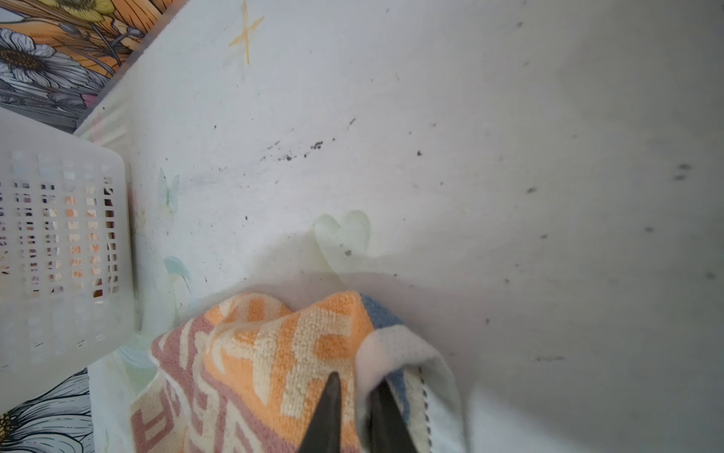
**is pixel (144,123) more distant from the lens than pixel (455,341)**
yes

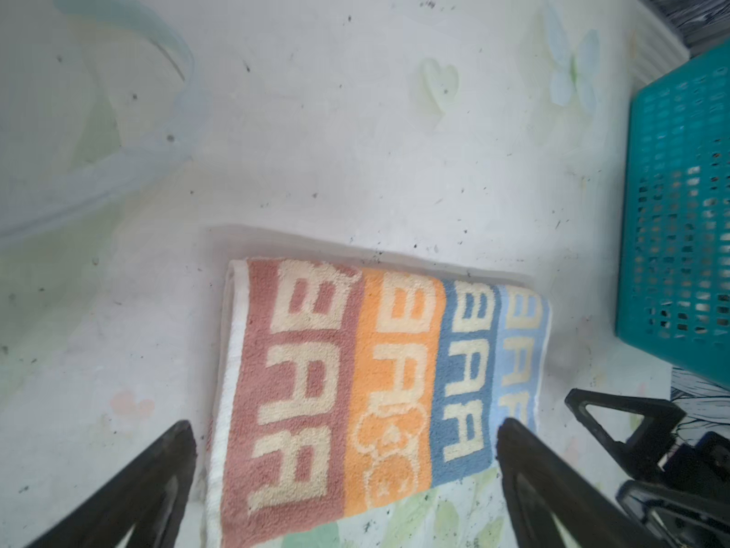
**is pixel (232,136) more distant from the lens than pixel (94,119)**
yes

